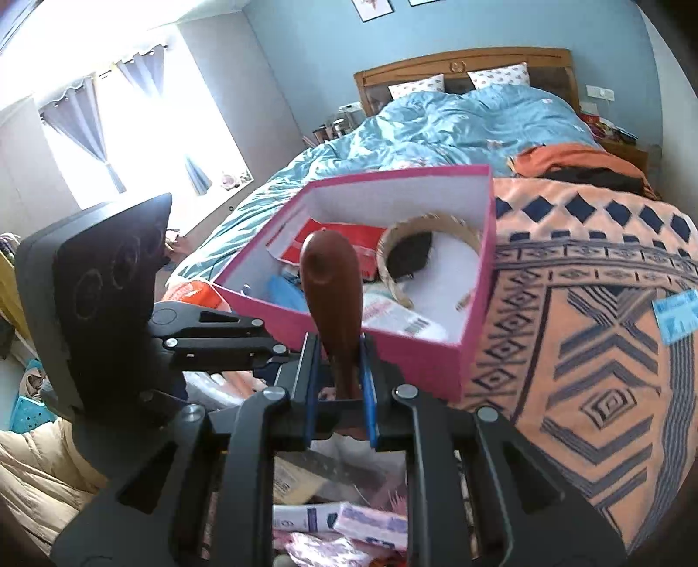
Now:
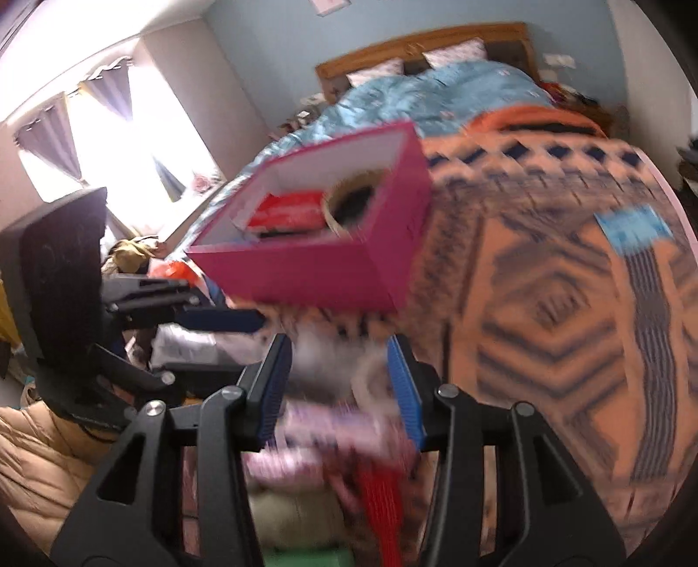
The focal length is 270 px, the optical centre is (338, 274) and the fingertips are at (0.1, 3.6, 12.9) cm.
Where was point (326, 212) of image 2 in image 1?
[379, 260]
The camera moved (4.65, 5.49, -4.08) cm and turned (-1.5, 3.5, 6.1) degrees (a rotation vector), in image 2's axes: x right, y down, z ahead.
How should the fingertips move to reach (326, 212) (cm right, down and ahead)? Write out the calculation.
Match in image 1: (379, 260)
Lens distortion: small
Without the rotation = (379, 260) rotated by (1.5, -3.5, -6.1) degrees = (360, 250)
Parallax in y = 250 - 212 = 38 px
Pixels from centre = 250 - 274 = -24 px
Depth = (focal length · move down - pixels from centre · move ahead) / parallax = (270 · 5.49 - (-24) · (-4.08)) / 38 = (1482.3 - 97.92) / 38 = 1384.38 / 38 = 36.4 cm
Right of the camera = (x - centre x) · depth / focal length = (326 - 338) · 36.4 / 270 = -1.6 cm
Down from the camera = (y - centre y) · depth / focal length = (212 - 274) · 36.4 / 270 = -8.4 cm
From the fingertips = (right, down, depth) - fingertips = (-1.6, -8.4, 36.4) - (0.1, 3.6, 12.9) = (-1.7, -12.0, 23.5) cm
Would the fingertips close on that exact spot? no
